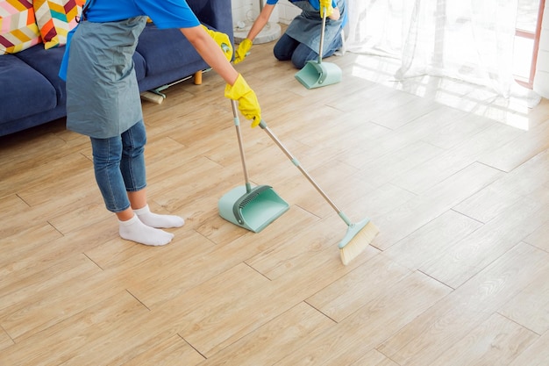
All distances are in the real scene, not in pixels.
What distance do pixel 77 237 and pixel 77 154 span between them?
0.75 meters

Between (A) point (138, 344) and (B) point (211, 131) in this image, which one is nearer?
(A) point (138, 344)

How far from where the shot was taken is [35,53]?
3422 millimetres

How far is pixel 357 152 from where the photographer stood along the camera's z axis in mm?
3010

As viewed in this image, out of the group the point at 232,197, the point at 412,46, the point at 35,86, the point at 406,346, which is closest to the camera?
the point at 406,346

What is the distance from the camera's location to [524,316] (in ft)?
6.51

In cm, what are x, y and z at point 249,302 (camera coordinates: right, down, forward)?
(-8, 39, 214)

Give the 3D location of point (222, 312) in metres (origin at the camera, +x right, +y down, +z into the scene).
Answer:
(-0.17, 0.41, 2.11)

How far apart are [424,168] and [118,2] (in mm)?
1488

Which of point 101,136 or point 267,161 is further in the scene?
point 267,161

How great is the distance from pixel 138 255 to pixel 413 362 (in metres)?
1.09

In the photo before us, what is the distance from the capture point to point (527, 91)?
11.0 feet

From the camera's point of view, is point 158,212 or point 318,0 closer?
point 158,212

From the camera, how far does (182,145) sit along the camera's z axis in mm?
3195

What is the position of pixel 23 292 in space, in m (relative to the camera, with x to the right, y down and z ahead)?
(-0.87, 0.38, 2.27)

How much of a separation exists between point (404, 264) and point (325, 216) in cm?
42

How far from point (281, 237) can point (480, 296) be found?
74 centimetres

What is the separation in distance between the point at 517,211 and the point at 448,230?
299mm

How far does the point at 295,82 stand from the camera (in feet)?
12.6

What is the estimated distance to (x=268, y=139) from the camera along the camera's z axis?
10.4ft

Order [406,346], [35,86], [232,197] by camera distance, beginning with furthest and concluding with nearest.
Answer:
[35,86] > [232,197] > [406,346]

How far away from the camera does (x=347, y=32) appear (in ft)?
13.9

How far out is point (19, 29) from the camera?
3.47 m
